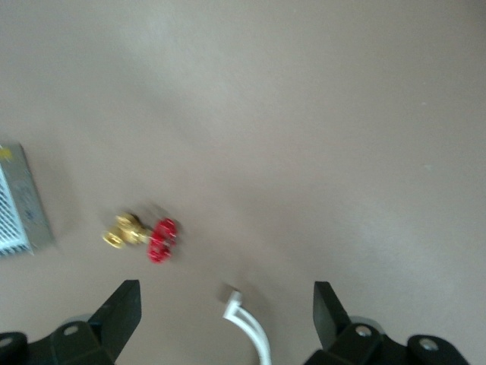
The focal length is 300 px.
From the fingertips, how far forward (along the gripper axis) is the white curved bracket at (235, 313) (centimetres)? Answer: 18.2 centimetres
